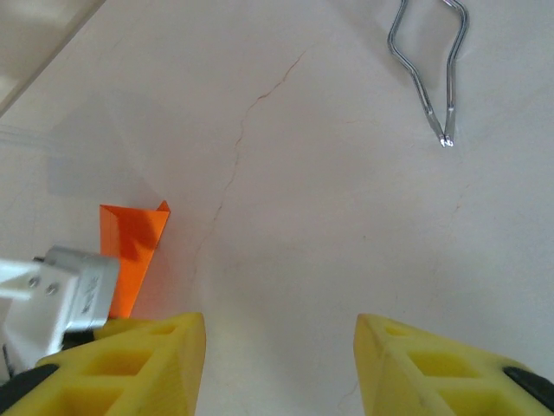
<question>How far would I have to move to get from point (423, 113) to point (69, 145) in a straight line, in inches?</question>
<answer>18 inches</answer>
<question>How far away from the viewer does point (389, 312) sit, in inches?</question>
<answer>8 inches</answer>
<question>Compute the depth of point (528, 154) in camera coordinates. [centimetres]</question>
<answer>17 centimetres</answer>
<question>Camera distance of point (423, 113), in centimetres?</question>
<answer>20 centimetres</answer>
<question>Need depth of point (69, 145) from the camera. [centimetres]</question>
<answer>46 centimetres</answer>
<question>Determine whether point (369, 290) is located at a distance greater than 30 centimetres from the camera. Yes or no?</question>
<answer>no</answer>
